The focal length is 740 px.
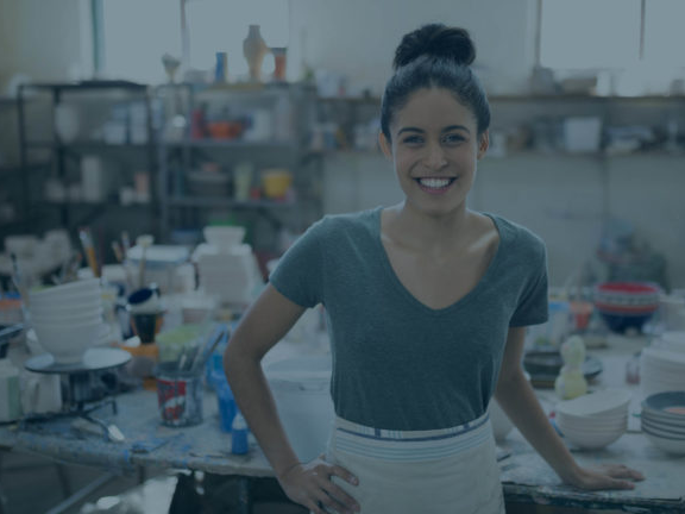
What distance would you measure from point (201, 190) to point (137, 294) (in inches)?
132

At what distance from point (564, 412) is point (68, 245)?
4.56m

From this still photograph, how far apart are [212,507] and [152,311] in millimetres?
675

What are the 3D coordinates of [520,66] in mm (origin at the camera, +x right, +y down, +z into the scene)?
(1324, -1422, 5477)

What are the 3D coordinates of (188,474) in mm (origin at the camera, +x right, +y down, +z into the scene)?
(-460, 651, 2260)

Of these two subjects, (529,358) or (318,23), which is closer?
(529,358)

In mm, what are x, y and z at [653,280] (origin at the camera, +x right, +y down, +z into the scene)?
(2189, 163, 5127)

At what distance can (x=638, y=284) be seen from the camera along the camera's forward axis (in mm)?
3192

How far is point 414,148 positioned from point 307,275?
29cm

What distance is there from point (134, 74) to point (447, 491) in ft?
19.1

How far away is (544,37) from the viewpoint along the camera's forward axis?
5510 millimetres

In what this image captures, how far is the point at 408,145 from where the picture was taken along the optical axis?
1.28m

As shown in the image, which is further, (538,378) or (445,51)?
(538,378)

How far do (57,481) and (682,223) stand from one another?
444 centimetres

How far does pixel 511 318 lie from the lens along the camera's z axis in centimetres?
141

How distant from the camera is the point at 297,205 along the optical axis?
5653 mm

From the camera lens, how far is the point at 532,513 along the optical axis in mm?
1881

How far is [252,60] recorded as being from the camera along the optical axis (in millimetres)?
5546

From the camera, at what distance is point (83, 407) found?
6.91 feet

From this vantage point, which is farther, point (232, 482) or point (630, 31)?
point (630, 31)

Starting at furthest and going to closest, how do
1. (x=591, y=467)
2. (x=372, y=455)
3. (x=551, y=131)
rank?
1. (x=551, y=131)
2. (x=591, y=467)
3. (x=372, y=455)

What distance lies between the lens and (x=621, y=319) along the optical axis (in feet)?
9.72

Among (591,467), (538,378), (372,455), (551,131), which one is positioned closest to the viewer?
(372,455)
